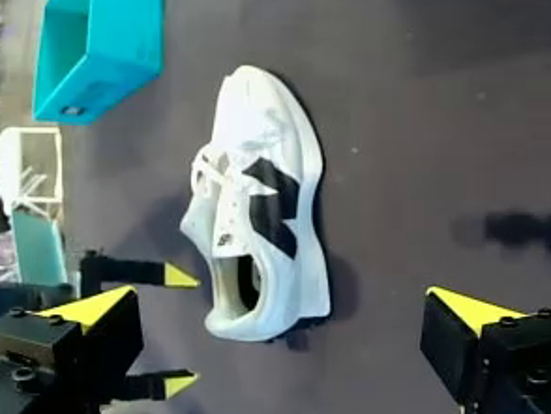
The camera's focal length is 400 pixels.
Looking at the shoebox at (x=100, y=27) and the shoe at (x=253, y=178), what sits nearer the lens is the shoe.
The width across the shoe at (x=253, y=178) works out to 12.9 centimetres.
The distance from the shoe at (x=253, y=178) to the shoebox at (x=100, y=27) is 37.9 centimetres.
